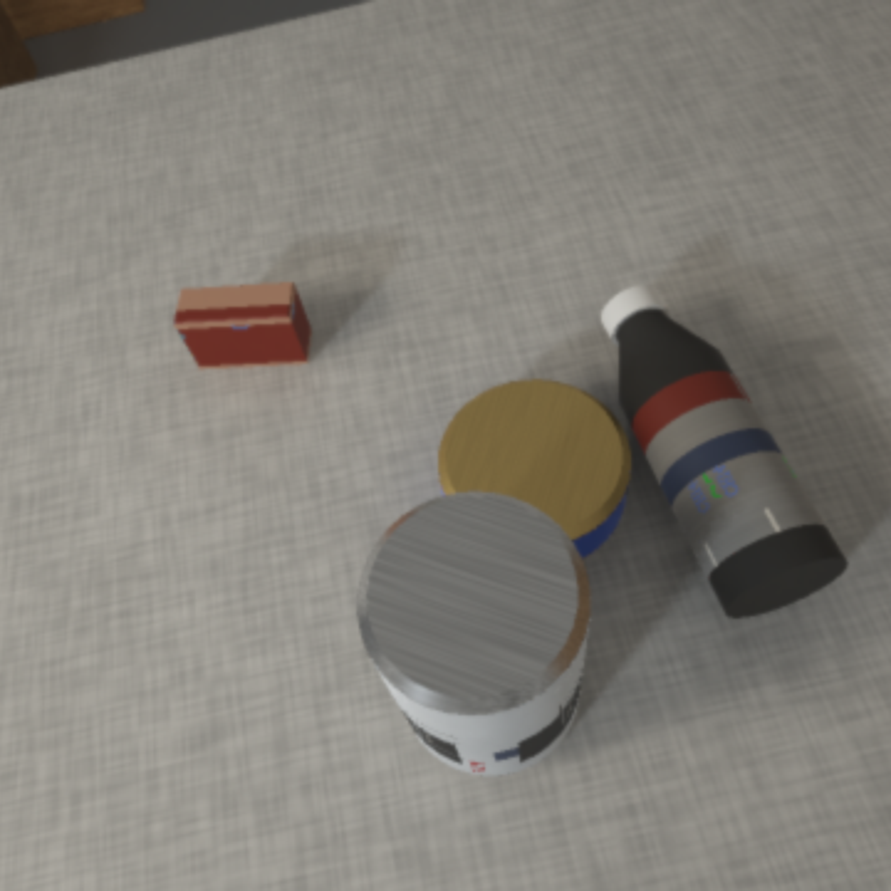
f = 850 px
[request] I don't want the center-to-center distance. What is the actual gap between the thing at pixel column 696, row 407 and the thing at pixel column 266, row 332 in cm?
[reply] 15 cm
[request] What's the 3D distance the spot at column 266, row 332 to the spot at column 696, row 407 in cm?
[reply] 21 cm
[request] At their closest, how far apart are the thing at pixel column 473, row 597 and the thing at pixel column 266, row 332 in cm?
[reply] 16 cm
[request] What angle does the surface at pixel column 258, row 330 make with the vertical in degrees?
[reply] 2°
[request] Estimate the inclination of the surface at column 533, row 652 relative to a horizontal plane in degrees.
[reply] 0°
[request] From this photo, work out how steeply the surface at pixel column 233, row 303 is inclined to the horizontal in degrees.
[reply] 0°
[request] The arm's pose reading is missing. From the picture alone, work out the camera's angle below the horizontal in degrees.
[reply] 59°
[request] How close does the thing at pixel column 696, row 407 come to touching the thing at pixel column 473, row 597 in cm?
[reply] 6 cm
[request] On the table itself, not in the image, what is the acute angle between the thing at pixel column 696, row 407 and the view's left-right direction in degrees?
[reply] 73°
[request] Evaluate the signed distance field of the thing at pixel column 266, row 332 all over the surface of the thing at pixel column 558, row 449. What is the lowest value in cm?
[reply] 10 cm
